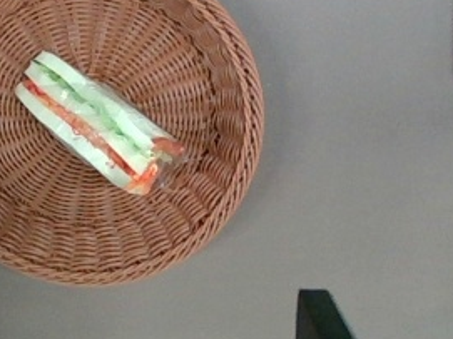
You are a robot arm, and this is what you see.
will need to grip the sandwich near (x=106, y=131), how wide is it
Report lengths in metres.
That'd be about 0.054 metres.
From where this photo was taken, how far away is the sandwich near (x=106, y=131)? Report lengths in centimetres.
Somewhere near 49.0 centimetres.
